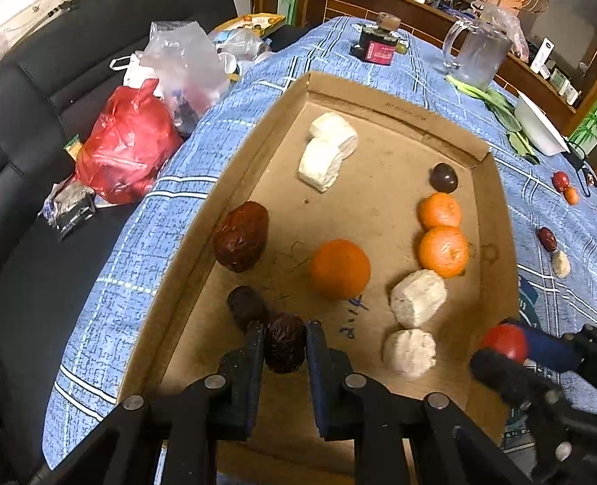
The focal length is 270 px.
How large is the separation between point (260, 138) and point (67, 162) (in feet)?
2.418

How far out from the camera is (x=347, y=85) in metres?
0.225

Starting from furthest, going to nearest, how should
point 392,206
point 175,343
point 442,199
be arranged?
point 392,206 > point 442,199 > point 175,343

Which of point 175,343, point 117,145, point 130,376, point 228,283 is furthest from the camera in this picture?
point 117,145

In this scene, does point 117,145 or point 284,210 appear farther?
point 117,145

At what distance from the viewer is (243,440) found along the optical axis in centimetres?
6.2

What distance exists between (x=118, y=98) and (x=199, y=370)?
532mm

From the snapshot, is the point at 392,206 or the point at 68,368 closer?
the point at 68,368

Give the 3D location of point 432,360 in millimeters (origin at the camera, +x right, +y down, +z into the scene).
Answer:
(74, 63, 125)

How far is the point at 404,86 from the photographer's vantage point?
0.301 meters

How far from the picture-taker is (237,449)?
10.3cm

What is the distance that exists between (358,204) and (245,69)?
2.552ft

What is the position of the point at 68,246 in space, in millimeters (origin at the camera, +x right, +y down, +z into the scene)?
(-544, -1, 469)

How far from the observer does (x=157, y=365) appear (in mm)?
113

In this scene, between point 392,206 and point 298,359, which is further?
point 392,206

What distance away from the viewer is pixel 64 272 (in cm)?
44.3

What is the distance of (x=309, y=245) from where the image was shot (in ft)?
0.557

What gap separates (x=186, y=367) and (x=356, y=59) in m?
0.408

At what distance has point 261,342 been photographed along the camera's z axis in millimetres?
103

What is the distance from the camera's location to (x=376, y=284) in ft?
0.536

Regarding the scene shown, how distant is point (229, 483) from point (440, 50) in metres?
0.776

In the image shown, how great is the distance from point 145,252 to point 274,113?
0.134 metres

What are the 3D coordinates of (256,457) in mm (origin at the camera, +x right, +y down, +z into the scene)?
(-19, 104, 100)
